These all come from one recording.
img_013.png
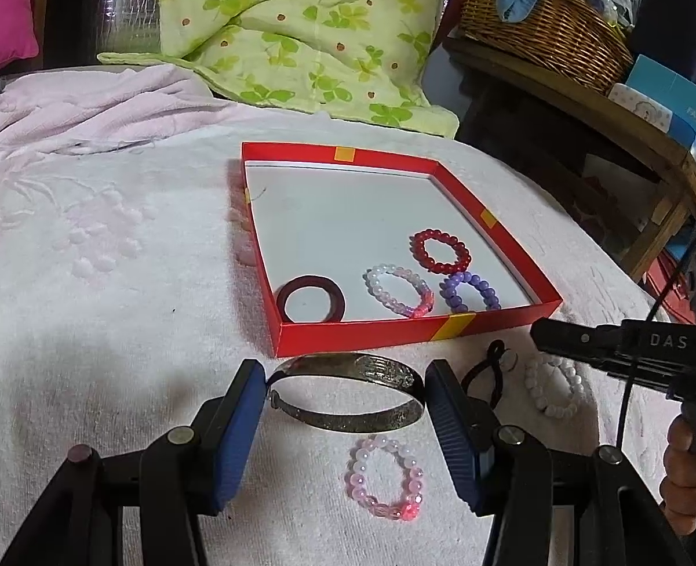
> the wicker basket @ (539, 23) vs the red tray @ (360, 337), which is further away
The wicker basket.
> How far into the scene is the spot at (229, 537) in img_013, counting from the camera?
0.128 m.
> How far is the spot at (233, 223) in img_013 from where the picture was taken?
0.297 m.
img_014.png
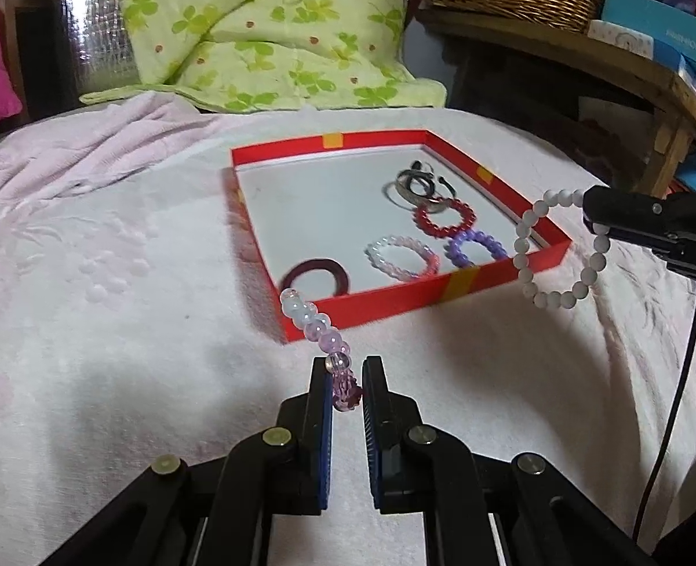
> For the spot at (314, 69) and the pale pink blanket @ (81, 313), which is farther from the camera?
The spot at (314, 69).
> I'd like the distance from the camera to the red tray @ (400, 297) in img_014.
0.225 m.
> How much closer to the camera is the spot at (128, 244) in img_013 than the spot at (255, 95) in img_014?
0.389 m.
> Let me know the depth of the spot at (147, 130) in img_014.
0.430 m.
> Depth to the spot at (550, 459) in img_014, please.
0.164 m.
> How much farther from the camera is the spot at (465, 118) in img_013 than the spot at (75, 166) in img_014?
0.710 m.
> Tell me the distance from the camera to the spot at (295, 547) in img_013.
0.133 m.
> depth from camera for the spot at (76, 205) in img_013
0.261 m.
